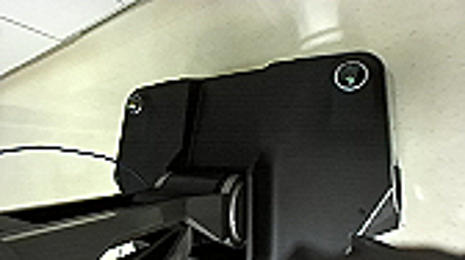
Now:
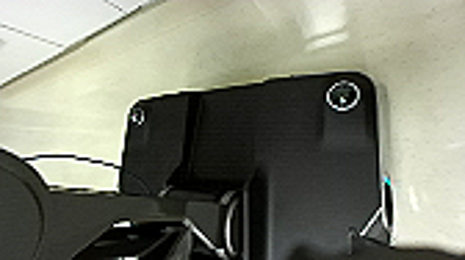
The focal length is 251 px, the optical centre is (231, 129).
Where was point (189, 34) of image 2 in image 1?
[188, 26]
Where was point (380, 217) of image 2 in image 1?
[391, 197]
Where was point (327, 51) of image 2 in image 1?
[329, 41]
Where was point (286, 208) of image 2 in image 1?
[292, 192]
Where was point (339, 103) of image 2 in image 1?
[347, 84]
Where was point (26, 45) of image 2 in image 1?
[20, 38]
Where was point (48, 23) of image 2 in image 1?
[44, 14]
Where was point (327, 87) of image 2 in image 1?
[334, 68]
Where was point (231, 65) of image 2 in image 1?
[231, 56]
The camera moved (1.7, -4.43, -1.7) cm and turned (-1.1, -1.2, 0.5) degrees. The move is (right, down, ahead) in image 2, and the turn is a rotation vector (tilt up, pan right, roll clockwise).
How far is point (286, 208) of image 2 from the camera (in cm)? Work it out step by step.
Match in image 1: (292, 192)
Lens distortion: small
Without the rotation = (292, 192) rotated by (1.1, 1.2, -0.5) degrees = (298, 187)
Disparity in y = 187 - 208 = -21 px
Pixels from centre = 187 - 129 = 58 px
Depth = (focal length * move down - pixels from centre * move ahead) / disparity = (251 * (-4.43) - 58 * (-1.7)) / (-21) = (-1111.93 - (-98.6)) / (-21) = -1013.33 / (-21) = 48.3 cm
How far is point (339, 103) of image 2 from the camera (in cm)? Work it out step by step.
Match in image 1: (347, 84)
Lens distortion: small
Without the rotation = (347, 84) rotated by (1.1, 1.2, -0.5) degrees = (353, 77)
Disparity in y = 77 - 103 = -26 px
Pixels from centre = 77 - 129 = -52 px
Depth = (focal length * move down - pixels from centre * move ahead) / disparity = (251 * (-4.43) - (-52) * (-1.7)) / (-26) = (-1111.93 - 88.4) / (-26) = -1200.33 / (-26) = 46.2 cm
